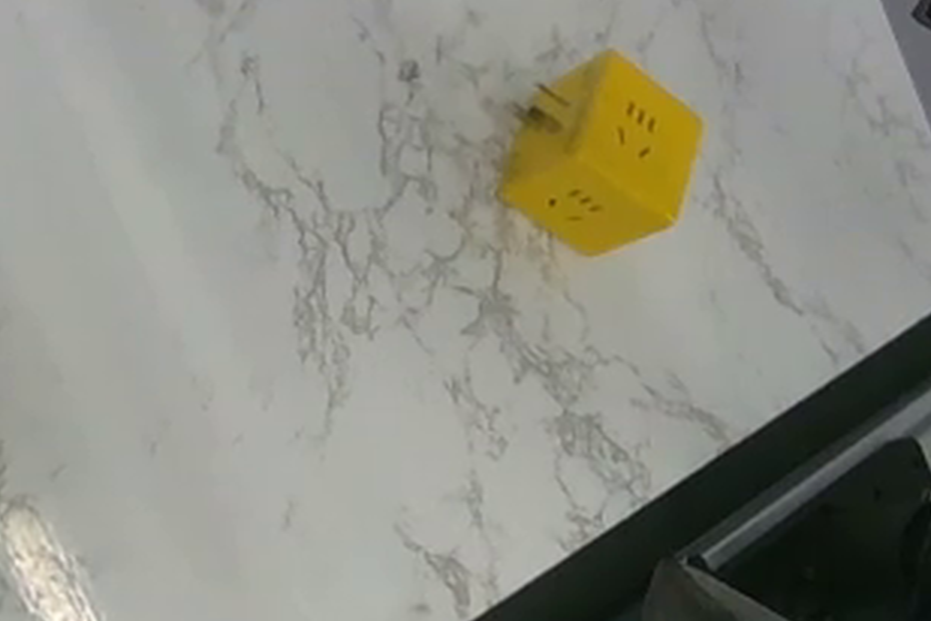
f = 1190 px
* **the yellow block span across:** 3.3 inches.
* **the yellow block z-depth:** 19.6 inches.
